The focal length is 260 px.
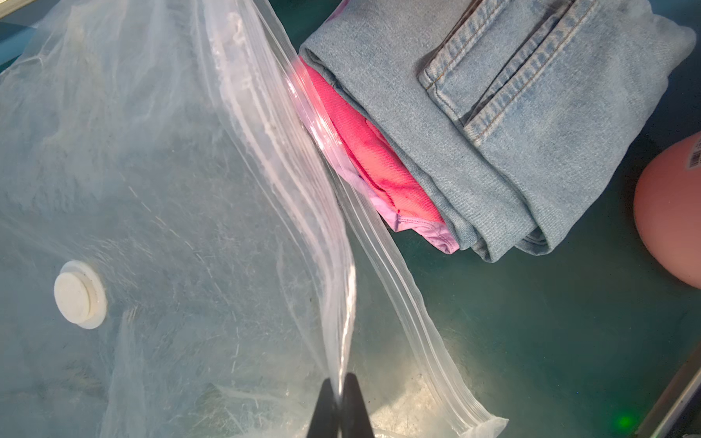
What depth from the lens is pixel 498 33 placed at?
0.234 metres

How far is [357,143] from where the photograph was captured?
0.861 ft

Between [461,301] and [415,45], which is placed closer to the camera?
[415,45]

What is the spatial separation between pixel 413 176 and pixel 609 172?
174 mm

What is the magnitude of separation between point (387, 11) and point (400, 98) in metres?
0.080

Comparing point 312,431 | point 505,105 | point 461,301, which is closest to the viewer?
point 312,431

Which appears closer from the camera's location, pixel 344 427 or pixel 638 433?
pixel 344 427

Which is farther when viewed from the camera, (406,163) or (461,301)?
(461,301)

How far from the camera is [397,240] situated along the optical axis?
28.7 centimetres

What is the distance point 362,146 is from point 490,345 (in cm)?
23.6

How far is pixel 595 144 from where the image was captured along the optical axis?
238 mm

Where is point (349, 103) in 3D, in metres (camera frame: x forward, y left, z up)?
(0.243, 0.001, 0.100)

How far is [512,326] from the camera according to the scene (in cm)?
28.8

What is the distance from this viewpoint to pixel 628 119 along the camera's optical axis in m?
0.245

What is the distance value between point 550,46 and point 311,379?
0.350 meters

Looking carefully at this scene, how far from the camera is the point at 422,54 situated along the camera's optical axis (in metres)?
0.234

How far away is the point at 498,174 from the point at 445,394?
8.06 inches

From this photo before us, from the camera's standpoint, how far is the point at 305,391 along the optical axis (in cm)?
24.6

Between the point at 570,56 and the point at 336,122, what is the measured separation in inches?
8.23

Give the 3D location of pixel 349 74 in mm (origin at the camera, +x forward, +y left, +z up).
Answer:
(232, 1, 119)

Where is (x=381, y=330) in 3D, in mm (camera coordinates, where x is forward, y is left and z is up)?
(269, -31, -106)

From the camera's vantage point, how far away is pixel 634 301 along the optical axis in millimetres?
310

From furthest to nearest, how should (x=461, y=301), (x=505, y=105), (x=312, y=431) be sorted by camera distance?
(x=461, y=301), (x=505, y=105), (x=312, y=431)
